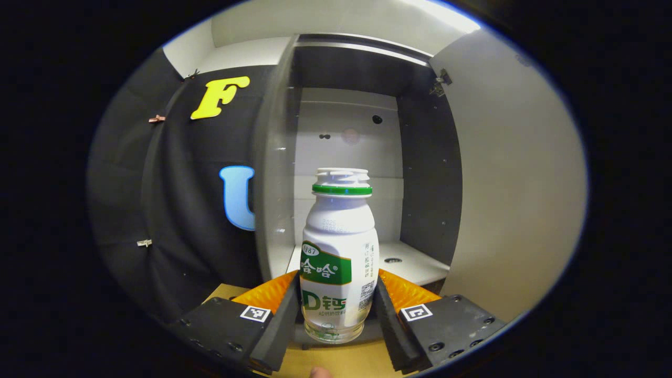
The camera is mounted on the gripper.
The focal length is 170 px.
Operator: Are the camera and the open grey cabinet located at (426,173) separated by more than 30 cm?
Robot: yes
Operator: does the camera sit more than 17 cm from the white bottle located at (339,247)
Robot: no
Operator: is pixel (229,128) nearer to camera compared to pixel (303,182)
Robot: no
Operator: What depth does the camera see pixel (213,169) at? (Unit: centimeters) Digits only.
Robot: 54.0
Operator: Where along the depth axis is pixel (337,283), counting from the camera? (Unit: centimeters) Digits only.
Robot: 8.8
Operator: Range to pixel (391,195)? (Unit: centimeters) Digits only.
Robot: 50.1
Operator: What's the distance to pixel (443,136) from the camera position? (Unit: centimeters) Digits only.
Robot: 29.4
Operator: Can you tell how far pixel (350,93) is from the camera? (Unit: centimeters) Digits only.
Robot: 48.1
